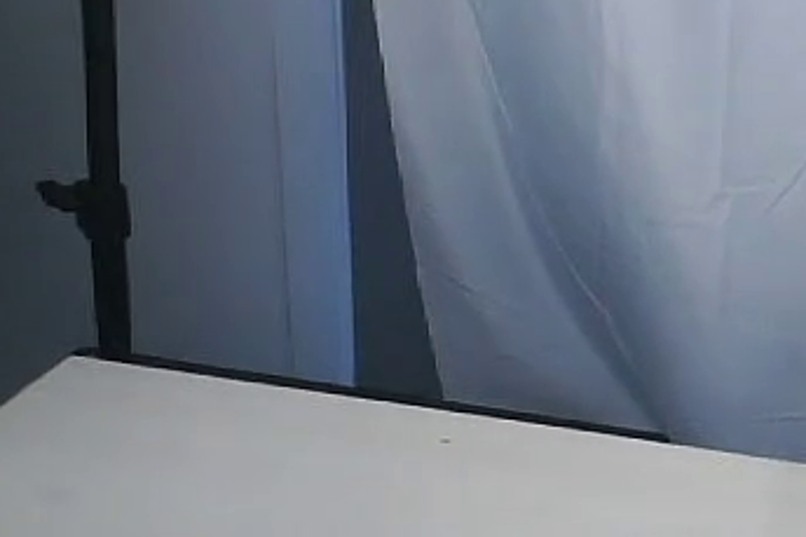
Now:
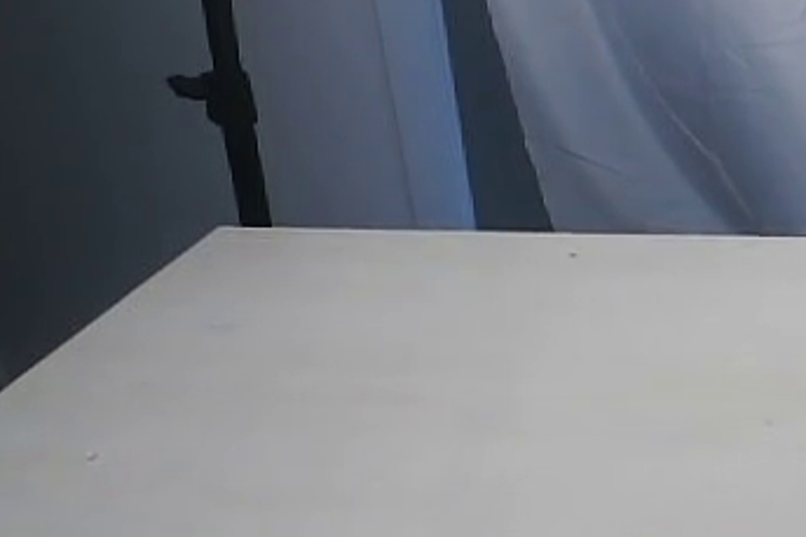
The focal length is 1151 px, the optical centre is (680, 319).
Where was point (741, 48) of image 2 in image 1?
[645, 221]
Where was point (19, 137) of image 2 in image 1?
out of view
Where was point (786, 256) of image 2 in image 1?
[661, 470]
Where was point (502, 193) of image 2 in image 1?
[385, 310]
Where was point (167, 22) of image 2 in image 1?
[48, 103]
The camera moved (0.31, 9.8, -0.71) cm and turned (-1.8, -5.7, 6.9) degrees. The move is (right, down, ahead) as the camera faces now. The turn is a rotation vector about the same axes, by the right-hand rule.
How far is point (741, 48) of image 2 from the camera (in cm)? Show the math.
In image 1: (645, 221)
Lens distortion: small
Corrected for the turn = (645, 221) rotated by (1.8, 5.7, -6.9) degrees = (746, 182)
Parallax in y = 182 - 48 = 134 px
Pixels from centre = 182 - 319 = -137 px
Depth = (focal length * move down - pixels from centre * move ahead) / parallax = (1151 * 9.8 - (-137) * (-0.71)) / 134 = (11279.8 - 97.27) / 134 = 11182.53 / 134 = 83.5 cm
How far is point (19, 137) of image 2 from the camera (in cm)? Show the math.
In image 1: out of view, so can't triangulate
Estimated depth ~ 102.0 cm
